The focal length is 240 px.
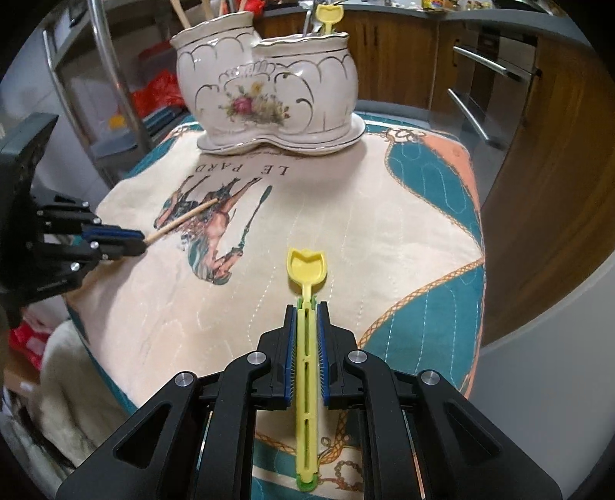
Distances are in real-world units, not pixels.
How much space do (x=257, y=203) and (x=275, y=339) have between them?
0.411 ft

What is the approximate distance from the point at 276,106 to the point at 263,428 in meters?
0.219

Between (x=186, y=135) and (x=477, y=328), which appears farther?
(x=186, y=135)

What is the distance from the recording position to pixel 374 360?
75mm

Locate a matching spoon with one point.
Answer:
(330, 15)

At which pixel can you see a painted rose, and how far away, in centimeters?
[243,105], 17.6 centimeters

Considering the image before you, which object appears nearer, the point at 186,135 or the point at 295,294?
the point at 295,294

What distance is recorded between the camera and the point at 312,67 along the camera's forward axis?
13.4 centimetres

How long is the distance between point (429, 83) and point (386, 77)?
27.9 cm

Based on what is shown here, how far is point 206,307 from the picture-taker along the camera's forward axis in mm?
137

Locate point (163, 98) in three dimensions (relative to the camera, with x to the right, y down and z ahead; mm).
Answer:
(-401, -431, 457)

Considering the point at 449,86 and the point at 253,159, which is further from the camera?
the point at 449,86

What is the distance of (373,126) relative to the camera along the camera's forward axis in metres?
0.243

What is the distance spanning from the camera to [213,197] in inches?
7.81

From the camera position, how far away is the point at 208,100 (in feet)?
0.543

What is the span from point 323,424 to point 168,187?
0.259 m

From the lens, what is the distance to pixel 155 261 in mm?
163

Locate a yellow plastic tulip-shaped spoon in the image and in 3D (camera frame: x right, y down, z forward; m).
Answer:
(305, 269), at (-0.001, 0.009, 0.144)

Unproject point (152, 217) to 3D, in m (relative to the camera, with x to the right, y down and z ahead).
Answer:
(-0.153, -0.037, 0.196)

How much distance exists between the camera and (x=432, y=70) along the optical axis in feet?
3.155
